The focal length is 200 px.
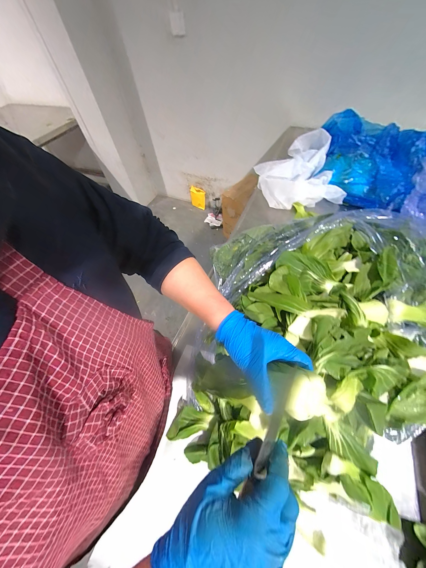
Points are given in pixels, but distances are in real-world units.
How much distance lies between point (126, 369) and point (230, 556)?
176 millimetres

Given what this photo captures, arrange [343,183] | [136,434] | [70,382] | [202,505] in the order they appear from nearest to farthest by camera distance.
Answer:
[70,382] → [202,505] → [136,434] → [343,183]

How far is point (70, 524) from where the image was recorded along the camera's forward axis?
0.17 metres

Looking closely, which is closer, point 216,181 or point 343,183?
point 343,183

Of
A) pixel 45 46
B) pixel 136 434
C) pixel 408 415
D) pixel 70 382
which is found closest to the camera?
pixel 70 382

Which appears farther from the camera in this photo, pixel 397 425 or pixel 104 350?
pixel 397 425

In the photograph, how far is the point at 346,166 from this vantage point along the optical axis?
821mm

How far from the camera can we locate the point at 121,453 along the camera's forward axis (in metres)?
0.23

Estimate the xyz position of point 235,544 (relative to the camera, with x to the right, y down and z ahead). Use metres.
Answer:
(0.018, 0.211, 0.161)

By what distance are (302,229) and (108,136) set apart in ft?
6.19

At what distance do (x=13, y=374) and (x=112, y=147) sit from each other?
214.4 centimetres

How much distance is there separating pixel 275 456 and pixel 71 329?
9.56 inches

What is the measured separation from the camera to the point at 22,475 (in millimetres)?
125

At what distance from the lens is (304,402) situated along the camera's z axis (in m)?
0.23

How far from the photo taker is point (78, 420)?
166 mm

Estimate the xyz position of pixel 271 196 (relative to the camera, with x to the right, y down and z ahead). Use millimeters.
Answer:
(256, -382, 868)

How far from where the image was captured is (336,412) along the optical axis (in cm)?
36.5

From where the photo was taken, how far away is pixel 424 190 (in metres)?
0.65

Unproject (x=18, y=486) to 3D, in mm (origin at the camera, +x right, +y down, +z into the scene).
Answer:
(-121, 126, 124)

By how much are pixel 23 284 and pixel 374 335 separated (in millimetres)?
560

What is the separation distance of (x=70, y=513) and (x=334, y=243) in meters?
0.60

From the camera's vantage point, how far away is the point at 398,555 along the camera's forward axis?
1.157ft

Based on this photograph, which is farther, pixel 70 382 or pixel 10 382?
pixel 70 382
